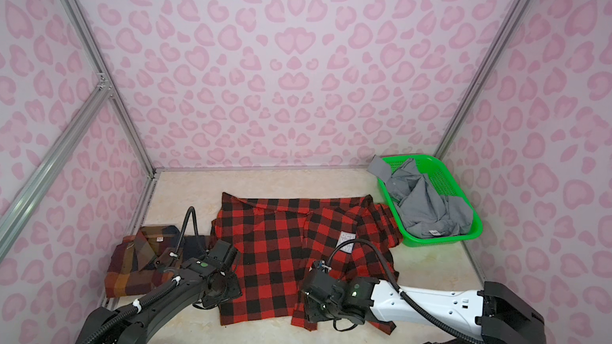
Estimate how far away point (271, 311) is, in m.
0.858
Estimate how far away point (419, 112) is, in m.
1.071
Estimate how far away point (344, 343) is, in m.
0.810
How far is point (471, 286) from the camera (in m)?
0.936
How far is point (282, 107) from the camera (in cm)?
105.4
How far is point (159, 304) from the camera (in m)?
0.500
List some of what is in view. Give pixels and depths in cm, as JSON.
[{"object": "grey shirt", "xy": [427, 212], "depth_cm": 104.0}]
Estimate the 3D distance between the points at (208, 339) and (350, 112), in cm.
87.0
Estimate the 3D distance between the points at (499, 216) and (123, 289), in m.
1.166
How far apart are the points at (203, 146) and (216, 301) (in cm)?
64.4
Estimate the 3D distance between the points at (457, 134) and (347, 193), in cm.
45.8
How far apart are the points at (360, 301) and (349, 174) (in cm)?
71.7
